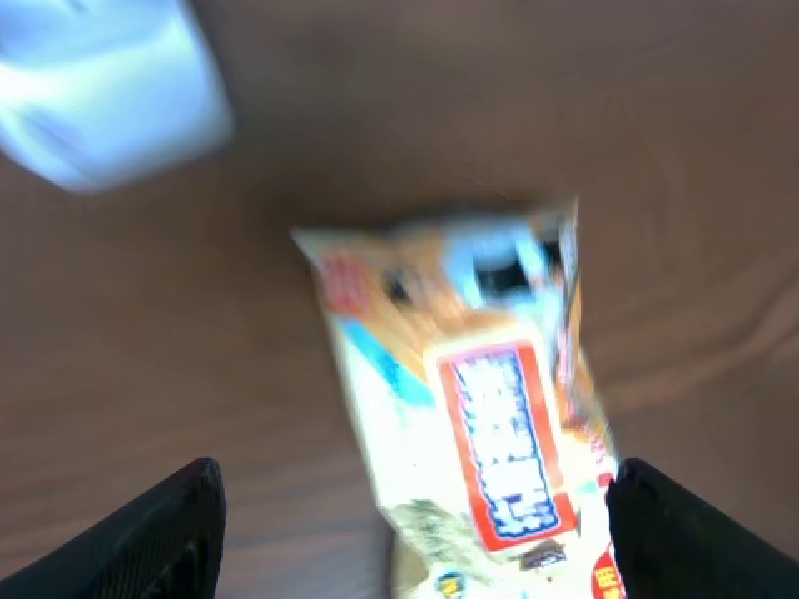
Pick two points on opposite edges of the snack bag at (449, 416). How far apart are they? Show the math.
True span ~ 11.4 cm
Opposite edges: (357, 432), (594, 392)
Apparent span = sqrt((594 - 357)**2 + (432 - 392)**2) = 240 px
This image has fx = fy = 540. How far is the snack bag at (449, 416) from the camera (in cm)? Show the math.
Distance from the camera = focal length * true span / apparent span = 540 * 11.4 / 240 = 25.6 cm
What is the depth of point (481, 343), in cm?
23.5
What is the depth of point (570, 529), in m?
0.227
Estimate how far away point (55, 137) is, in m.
0.213
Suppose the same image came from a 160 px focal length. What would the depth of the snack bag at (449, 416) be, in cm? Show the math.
Distance from the camera = focal length * true span / apparent span = 160 * 11.4 / 240 = 7.6 cm
